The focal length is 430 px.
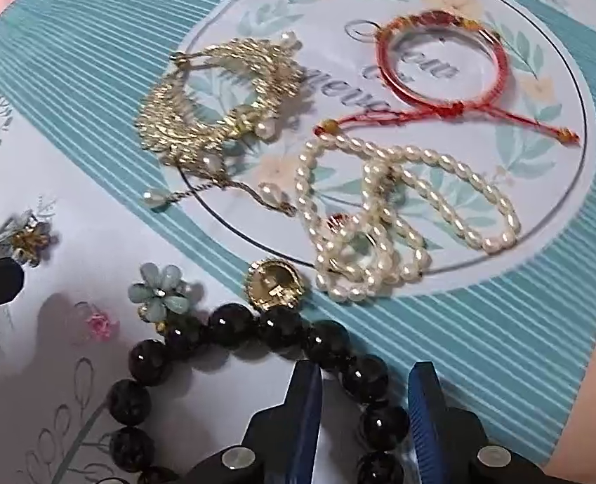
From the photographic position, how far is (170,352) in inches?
5.28

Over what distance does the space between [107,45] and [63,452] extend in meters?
0.210

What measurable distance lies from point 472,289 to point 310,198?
0.219 feet

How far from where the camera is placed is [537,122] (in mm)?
160

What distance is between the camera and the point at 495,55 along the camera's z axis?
0.169 metres

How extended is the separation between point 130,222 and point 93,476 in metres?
0.099

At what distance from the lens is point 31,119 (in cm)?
20.0

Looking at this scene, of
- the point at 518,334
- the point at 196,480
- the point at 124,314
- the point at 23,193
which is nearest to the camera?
the point at 196,480

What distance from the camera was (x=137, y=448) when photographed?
0.121m

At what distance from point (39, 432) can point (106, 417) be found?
0.036 meters

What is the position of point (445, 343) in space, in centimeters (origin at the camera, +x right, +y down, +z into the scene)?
(4.8, 3.3, 13.2)

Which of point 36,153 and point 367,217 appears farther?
point 36,153

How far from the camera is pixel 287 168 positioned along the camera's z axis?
165 mm

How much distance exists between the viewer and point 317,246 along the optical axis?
14.7 cm

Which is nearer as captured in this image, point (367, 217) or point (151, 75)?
point (367, 217)

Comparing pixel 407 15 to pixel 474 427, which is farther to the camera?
pixel 407 15

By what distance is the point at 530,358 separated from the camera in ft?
0.413

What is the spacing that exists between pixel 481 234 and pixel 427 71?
0.267ft

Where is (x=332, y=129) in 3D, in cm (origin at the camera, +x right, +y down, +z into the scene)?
(1.3, -4.4, 16.5)

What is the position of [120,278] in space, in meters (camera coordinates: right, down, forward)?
(-0.069, 0.013, 0.156)

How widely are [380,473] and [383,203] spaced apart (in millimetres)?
90

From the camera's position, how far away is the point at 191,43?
203 mm

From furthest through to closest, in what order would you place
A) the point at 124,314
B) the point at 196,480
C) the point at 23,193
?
the point at 23,193, the point at 124,314, the point at 196,480
